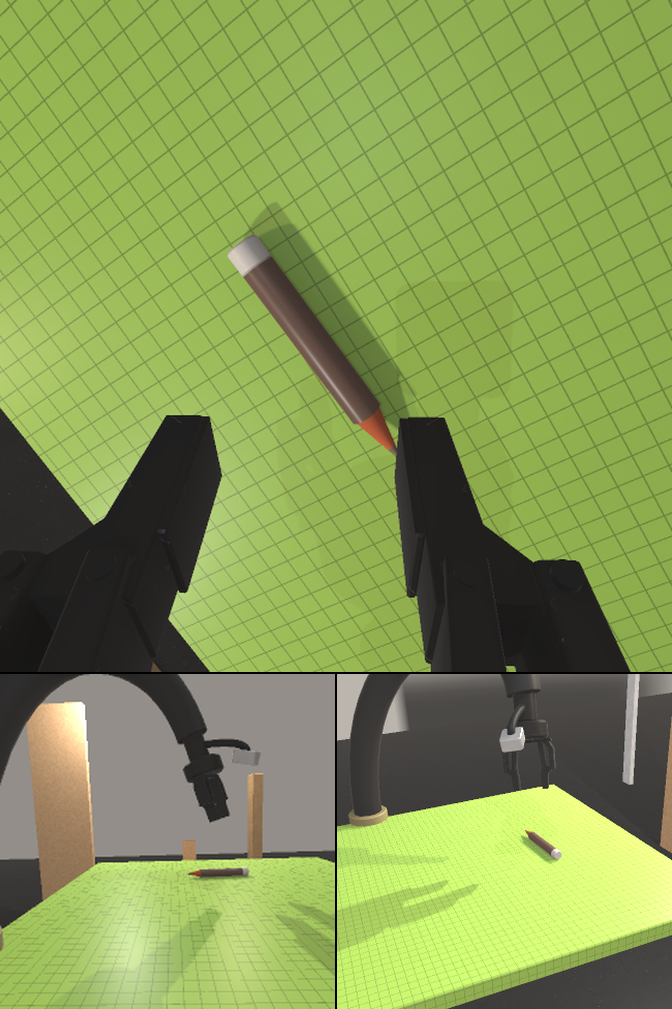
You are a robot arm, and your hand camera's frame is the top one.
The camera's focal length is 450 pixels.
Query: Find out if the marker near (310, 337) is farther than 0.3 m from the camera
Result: No.
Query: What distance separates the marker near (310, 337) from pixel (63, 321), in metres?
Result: Somewhere around 0.141 m.
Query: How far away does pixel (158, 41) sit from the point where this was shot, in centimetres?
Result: Around 20.8 cm.
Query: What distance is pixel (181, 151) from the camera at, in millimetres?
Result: Roughly 219 mm from the viewpoint.
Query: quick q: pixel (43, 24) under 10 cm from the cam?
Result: No.
